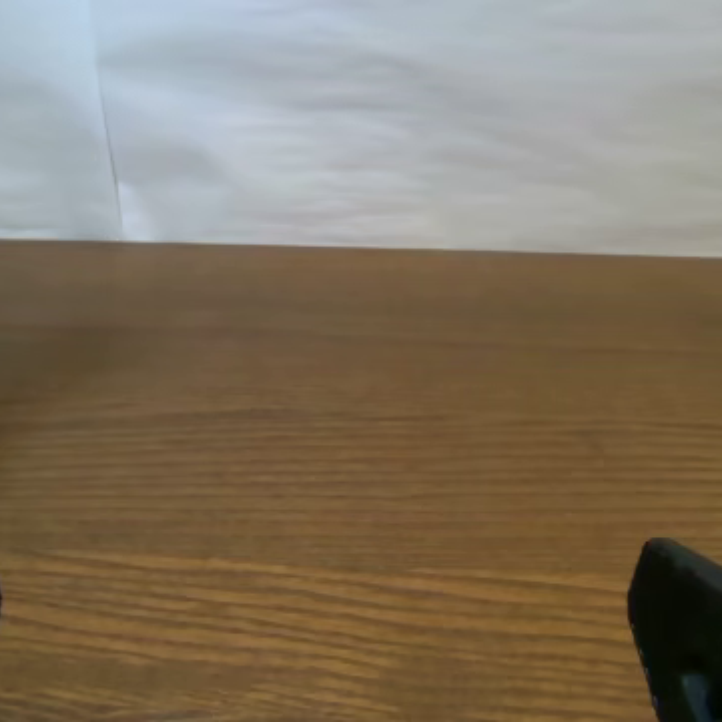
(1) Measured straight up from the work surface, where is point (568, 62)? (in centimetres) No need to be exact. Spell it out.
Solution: Sixteen centimetres
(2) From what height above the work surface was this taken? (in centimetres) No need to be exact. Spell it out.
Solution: Twenty-five centimetres
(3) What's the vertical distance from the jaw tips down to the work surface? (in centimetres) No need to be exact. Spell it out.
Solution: Seventeen centimetres
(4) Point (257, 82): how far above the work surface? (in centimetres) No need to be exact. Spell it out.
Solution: Fifteen centimetres
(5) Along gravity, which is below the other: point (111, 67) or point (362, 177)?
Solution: Point (362, 177)
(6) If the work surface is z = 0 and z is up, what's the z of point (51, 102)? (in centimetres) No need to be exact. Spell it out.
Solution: Thirteen centimetres
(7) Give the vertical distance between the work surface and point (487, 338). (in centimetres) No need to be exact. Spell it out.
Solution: Zero centimetres
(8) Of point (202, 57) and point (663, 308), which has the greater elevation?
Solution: Point (202, 57)
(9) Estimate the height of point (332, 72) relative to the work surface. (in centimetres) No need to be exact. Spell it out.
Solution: Fifteen centimetres
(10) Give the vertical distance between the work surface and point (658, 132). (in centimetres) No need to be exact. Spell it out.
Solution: Eleven centimetres
